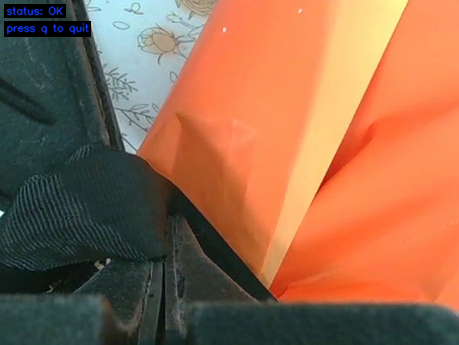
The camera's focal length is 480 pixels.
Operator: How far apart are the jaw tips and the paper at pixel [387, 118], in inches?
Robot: Approx. 3.6 inches.
